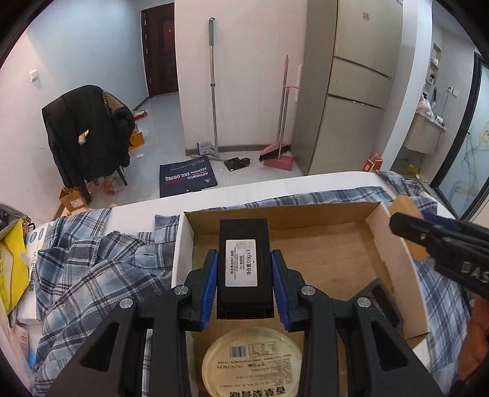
(1) Set the gripper width for the white label located at column 240, row 251: how wide is it?
Solution: ~1.8 cm
(2) What depth would a depth sensor at the camera report for the white label located at column 240, row 251?
Solution: ~11.4 cm
